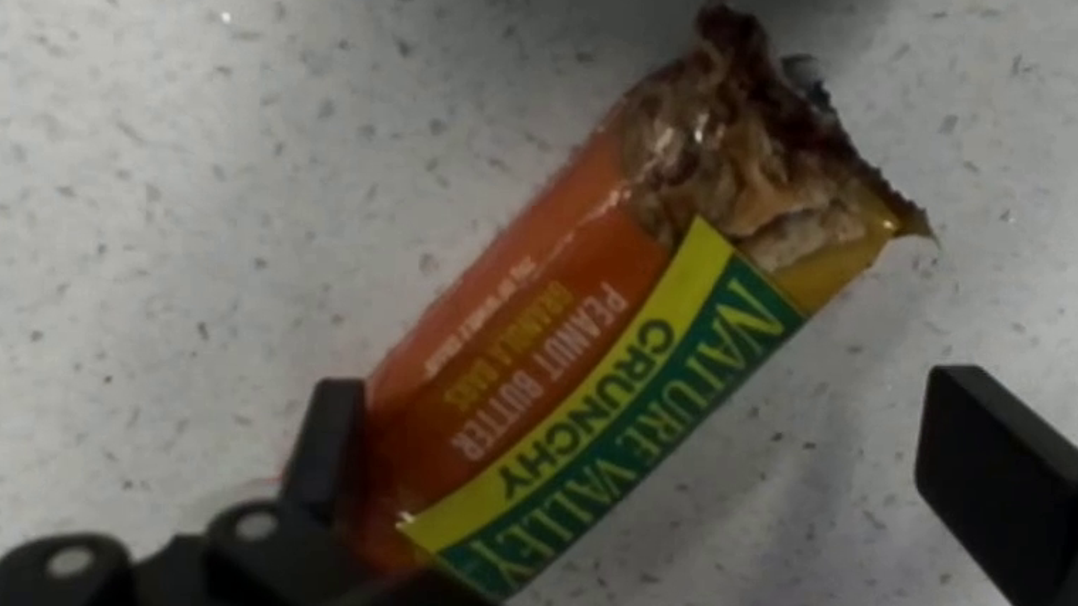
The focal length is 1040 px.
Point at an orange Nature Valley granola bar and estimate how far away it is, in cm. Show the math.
Pixel: (715, 213)
Edges: (506, 227), (686, 432)
Size in pixels = √((686 - 506)² + (432 - 227)²) = 273 px
Actual size ≈ 4.3 cm
Depth = focal length · actual size / size in pixels = 1040 · 4.3 / 273 = 16.4 cm
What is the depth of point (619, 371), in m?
0.159
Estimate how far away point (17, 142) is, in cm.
15.9
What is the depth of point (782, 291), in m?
0.157
